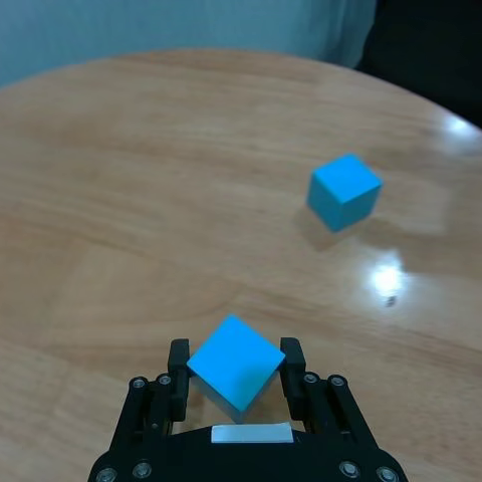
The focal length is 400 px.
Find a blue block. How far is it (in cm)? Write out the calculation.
Location: (342, 188)
Opposite edges: (317, 215), (368, 167)
Span in pixels = sqrt((368 - 317)^2 + (215 - 167)^2) = 70 px
Real span: about 4.1 cm
Depth = focal length * real span / span in pixels = 400 * 4.1 / 70 = 23.4 cm
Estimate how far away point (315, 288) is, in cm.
22.9
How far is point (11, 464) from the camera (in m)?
0.19
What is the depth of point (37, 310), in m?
0.24
